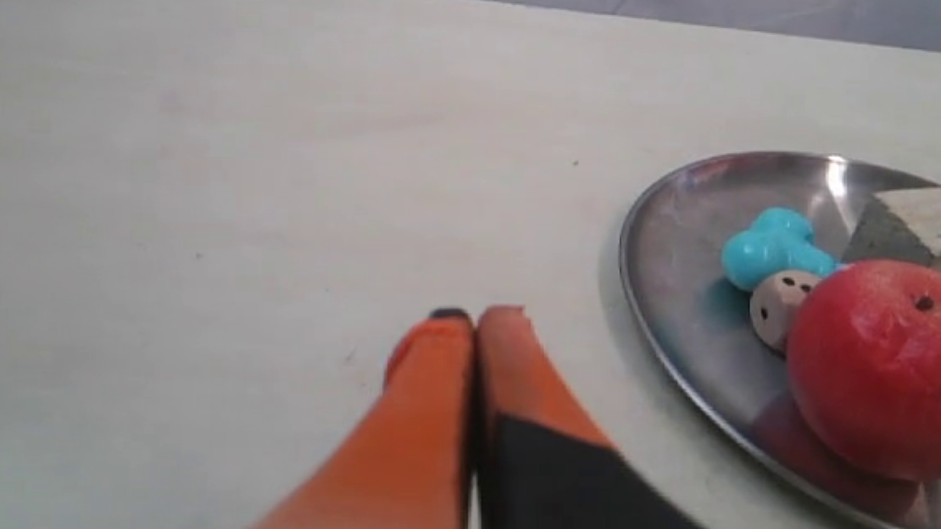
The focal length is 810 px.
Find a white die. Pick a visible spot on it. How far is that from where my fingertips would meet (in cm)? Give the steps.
Where the fingertips would meet: at (480, 366), depth ≈ 12.0 cm
White die: at (778, 297), depth ≈ 36.5 cm
Forward = object depth - fingertip depth = 36.5 - 12.0 = 24.5 cm
Right of the fingertips ≈ 13.6 cm
Down from the fingertips ≈ 3.4 cm
Straight-line distance = sqrt(forward^2 + right^2 + down^2) = sqrt(24.5^2 + 13.6^2 + 3.4^2) = 28.2 cm
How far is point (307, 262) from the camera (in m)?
0.39
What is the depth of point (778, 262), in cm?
39.1
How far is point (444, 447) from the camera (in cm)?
8.0
